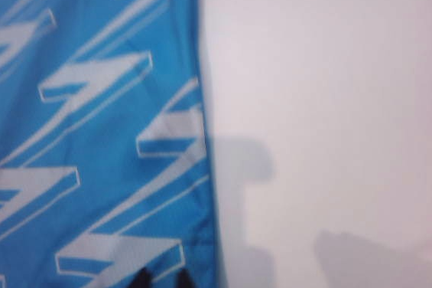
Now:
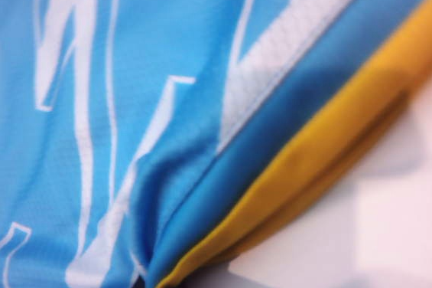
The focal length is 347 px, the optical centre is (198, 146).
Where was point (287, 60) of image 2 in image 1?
out of view
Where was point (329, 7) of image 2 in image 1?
out of view
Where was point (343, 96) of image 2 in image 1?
out of view
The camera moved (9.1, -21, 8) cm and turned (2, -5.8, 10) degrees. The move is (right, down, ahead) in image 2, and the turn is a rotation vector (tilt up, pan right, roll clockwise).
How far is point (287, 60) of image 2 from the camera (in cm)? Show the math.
Same point in image 1: out of view, so can't triangulate
Estimated depth ≈ 9.1 cm
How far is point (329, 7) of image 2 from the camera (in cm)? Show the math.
Same point in image 1: out of view, so can't triangulate
Estimated depth ≈ 8.9 cm
